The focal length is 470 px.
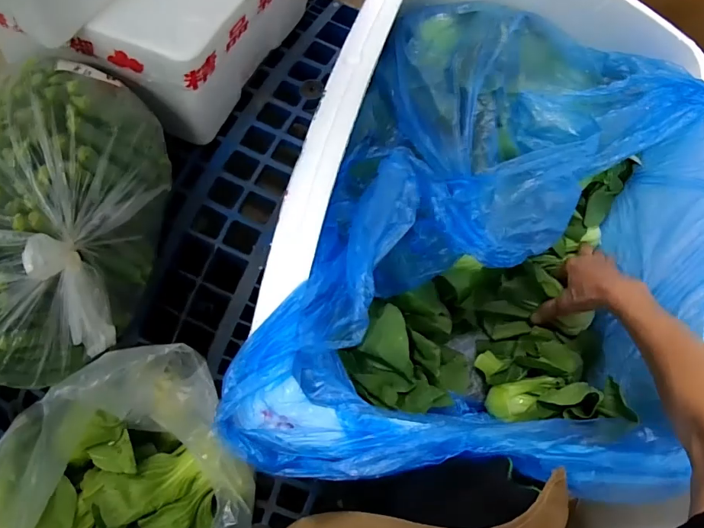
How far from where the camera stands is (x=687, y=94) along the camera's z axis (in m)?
0.459

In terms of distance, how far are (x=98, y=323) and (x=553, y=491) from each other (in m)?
0.462

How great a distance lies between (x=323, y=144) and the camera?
35.0 cm

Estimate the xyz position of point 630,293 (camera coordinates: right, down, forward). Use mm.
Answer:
(284, 25, 422)

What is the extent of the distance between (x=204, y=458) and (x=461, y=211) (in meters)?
0.338

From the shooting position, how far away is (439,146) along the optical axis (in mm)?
461

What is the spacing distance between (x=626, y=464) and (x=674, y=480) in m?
0.108

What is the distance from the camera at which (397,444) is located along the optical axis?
0.962 ft

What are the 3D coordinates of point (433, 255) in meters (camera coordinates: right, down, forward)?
(0.079, -0.009, 0.453)

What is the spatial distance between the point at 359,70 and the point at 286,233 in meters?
0.148

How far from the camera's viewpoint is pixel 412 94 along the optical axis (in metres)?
0.495

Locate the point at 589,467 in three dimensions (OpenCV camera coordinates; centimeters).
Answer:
(19.1, 16.7, 32.3)

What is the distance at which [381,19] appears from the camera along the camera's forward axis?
38.0 centimetres

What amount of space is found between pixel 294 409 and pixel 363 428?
1.92 inches

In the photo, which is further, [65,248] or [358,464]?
[65,248]

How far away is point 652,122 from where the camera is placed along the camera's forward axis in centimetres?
48.0

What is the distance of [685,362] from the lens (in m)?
0.324

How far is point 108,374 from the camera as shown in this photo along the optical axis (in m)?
0.391

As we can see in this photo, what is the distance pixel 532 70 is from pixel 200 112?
419 mm

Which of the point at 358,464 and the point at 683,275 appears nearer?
the point at 358,464
